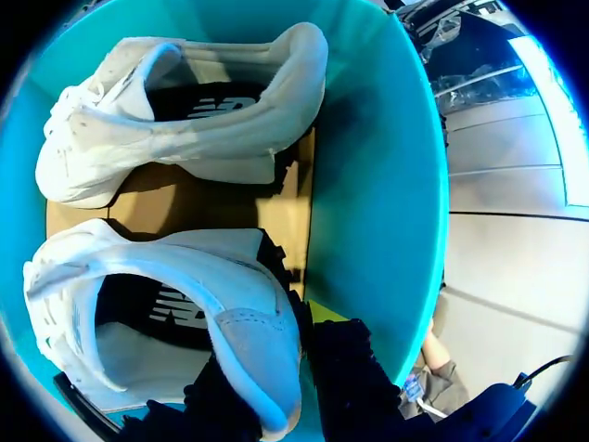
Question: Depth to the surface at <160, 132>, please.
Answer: ~0.067 m

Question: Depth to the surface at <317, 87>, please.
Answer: ~0.075 m

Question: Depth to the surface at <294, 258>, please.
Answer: ~0.185 m

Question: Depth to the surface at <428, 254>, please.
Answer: ~0.065 m

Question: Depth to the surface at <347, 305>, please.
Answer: ~0.117 m

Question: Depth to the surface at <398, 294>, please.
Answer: ~0.078 m

